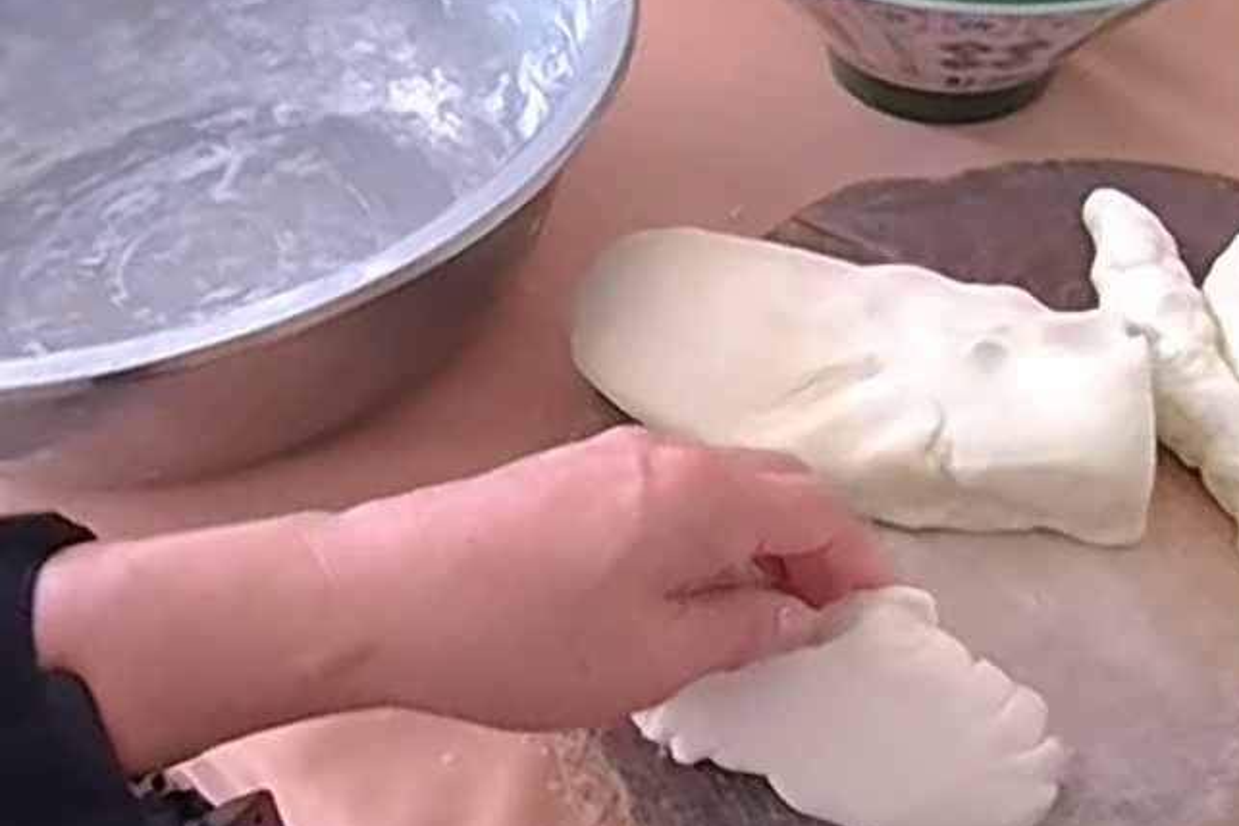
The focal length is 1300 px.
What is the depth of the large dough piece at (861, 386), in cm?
39.1
